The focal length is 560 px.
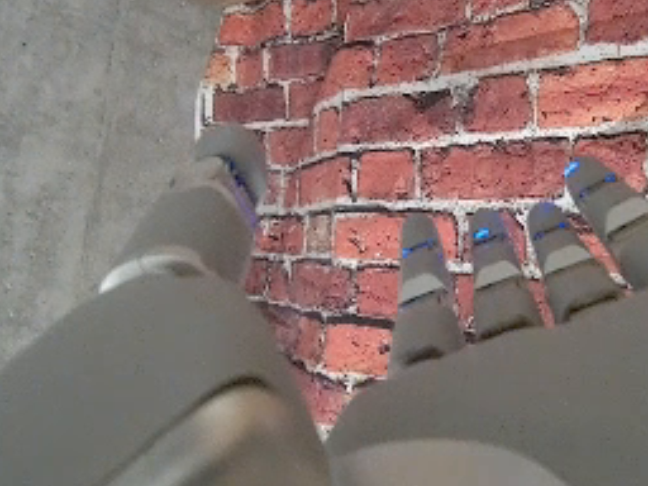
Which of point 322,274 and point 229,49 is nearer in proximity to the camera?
point 322,274

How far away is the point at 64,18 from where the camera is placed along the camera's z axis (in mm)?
890

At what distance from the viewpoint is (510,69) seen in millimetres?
596

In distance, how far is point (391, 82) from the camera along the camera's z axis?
723mm

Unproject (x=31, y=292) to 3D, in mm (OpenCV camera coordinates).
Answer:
(-408, 61, 910)

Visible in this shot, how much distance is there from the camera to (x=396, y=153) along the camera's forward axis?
0.710m

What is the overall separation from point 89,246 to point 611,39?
0.792m

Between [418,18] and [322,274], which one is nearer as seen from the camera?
[418,18]

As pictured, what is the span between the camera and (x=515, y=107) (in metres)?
0.590

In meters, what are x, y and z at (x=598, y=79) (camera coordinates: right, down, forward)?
(0.277, -0.151, 0.520)

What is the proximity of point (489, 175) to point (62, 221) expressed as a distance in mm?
645

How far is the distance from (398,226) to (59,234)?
523 millimetres

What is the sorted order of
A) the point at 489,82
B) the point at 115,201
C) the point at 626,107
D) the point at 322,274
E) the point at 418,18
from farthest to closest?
the point at 115,201 > the point at 322,274 > the point at 418,18 > the point at 489,82 > the point at 626,107

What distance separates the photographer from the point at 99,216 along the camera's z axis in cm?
94.8

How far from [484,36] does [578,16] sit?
0.378ft

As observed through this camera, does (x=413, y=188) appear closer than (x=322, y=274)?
Yes

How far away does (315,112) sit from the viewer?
0.826 meters

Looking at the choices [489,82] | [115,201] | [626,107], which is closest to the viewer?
[626,107]

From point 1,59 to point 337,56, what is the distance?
1.516ft

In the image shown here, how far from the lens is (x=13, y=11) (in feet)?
2.813

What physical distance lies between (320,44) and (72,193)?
42.5 cm

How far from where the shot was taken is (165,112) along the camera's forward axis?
0.981 meters

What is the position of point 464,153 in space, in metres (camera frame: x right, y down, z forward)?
(0.167, -0.097, 0.638)
